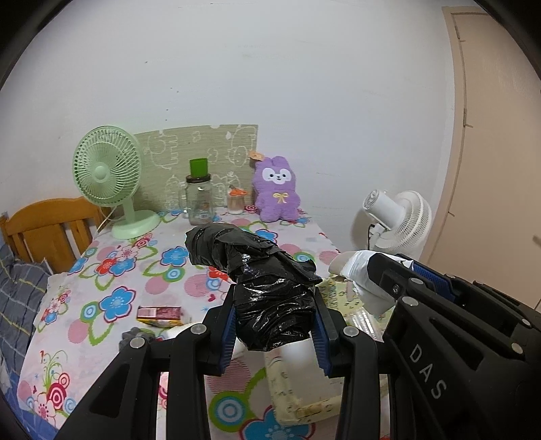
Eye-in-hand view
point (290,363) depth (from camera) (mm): 240
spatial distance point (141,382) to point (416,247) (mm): 800
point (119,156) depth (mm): 363
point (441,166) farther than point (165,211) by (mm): 176
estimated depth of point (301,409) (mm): 117
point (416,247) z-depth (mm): 620
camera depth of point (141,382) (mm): 46
